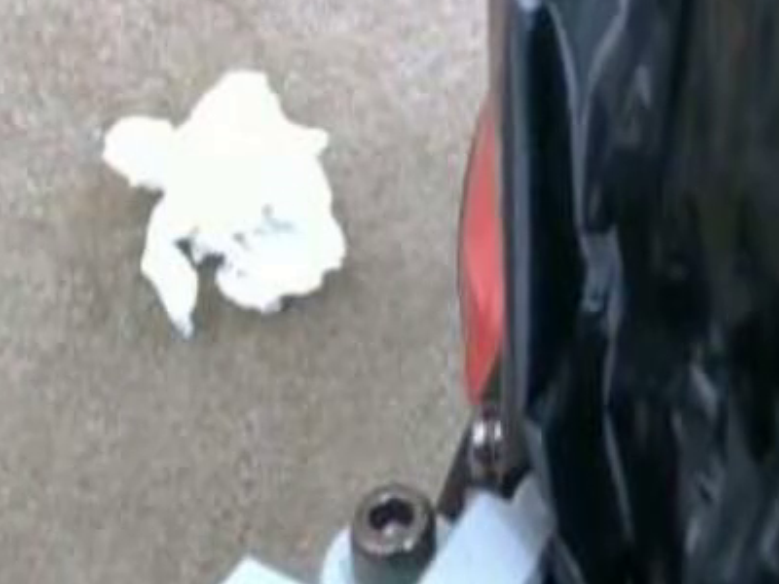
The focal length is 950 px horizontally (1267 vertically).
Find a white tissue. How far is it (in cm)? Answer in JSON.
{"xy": [230, 199], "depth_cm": 37.7}
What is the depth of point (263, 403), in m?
0.373
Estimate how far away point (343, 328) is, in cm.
40.0
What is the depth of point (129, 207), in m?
0.380
